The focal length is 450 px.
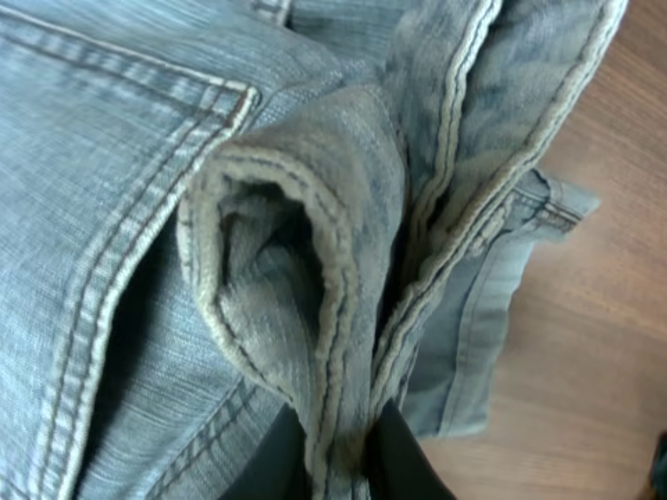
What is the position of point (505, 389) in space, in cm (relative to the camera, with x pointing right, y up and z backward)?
(12.6, -10.3, -32.8)

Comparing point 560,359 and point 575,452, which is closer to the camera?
point 560,359

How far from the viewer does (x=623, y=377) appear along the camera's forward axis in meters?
0.356

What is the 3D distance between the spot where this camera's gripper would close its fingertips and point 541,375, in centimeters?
28.9

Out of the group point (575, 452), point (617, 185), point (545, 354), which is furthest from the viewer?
point (575, 452)

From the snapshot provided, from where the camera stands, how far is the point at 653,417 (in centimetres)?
38.7

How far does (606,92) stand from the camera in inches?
10.20

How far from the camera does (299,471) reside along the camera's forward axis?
6.7cm

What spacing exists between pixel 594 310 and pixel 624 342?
0.165ft

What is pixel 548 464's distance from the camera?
0.373 m

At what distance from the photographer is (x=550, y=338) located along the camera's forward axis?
32.1 centimetres

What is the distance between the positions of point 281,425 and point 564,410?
0.353 metres

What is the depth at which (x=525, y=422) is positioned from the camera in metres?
0.347

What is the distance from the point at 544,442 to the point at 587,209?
0.201 meters

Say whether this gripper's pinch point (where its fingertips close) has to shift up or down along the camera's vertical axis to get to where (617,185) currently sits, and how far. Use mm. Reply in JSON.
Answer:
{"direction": "up", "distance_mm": 76}

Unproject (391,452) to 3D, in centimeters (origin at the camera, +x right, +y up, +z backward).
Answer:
(0.8, -3.0, -6.6)

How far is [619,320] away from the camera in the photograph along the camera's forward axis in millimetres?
332

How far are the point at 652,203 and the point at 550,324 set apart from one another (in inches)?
4.17

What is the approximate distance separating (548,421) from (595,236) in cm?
15.6

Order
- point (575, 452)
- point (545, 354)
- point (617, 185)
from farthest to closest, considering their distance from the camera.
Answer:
point (575, 452), point (545, 354), point (617, 185)

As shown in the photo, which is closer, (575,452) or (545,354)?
(545,354)

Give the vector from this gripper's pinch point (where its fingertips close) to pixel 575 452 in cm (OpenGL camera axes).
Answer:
(20.6, -13.9, -28.1)

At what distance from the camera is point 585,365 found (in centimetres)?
34.0

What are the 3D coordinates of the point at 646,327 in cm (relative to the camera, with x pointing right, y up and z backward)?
(24.4, -6.0, -34.2)

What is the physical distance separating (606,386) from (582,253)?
0.132 metres
